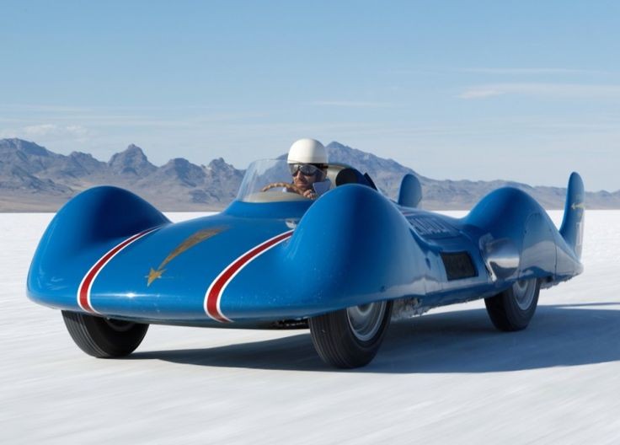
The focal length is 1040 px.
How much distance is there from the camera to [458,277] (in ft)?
26.7

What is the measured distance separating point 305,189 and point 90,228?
5.66 feet

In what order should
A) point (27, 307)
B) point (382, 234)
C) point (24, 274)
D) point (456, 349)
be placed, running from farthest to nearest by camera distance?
point (24, 274)
point (27, 307)
point (456, 349)
point (382, 234)

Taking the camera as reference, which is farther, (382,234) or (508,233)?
(508,233)

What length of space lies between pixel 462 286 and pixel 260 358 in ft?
5.70

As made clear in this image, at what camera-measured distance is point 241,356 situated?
7.62m

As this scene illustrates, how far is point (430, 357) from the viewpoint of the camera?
7523 mm

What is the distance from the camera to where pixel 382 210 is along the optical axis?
6945mm

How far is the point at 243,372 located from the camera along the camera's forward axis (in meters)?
6.84

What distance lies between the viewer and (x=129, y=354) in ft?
25.8

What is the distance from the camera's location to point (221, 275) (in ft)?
21.6

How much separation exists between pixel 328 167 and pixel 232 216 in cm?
103

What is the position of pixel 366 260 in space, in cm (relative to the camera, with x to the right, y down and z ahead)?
(35, 24, 658)

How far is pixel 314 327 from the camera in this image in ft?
21.8

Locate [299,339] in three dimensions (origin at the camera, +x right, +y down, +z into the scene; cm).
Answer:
(-9, 97, 865)

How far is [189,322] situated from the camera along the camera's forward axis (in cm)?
679

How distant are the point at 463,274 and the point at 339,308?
7.01 feet

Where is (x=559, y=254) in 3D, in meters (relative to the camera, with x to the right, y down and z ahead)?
(2.39, 0.30, 9.98)

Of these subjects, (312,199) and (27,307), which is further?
(27,307)

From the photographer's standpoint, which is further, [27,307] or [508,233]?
[27,307]

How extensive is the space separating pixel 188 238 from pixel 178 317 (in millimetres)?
825

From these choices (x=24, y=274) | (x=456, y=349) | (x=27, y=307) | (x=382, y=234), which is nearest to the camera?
(x=382, y=234)

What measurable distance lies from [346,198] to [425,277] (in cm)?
98
